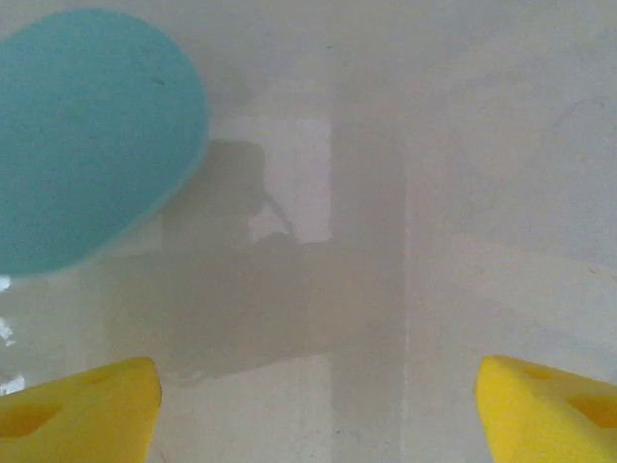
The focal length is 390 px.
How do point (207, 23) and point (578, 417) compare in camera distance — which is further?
point (207, 23)

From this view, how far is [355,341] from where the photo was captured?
126 millimetres

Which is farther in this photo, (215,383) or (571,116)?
(571,116)

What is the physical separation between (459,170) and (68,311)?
0.124m

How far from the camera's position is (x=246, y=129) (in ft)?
0.358

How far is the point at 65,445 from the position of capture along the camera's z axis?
6.0cm

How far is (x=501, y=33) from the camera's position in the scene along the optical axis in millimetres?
126

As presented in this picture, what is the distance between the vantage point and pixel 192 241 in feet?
0.358

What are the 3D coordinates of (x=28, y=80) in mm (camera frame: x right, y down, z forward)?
(-65, -35, 89)

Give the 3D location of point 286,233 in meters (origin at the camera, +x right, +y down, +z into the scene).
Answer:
(-0.006, 0.001, 0.116)

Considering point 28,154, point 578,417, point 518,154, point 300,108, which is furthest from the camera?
point 518,154

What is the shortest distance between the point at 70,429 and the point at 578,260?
16.5 cm

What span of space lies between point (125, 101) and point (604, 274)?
0.579 feet

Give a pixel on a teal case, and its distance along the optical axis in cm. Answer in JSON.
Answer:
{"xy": [84, 133], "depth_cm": 9.1}

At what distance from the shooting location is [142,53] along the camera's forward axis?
3.81 inches

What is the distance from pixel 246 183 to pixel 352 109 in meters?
0.039

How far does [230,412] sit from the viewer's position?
0.387ft

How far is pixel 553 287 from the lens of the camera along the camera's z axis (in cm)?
14.4
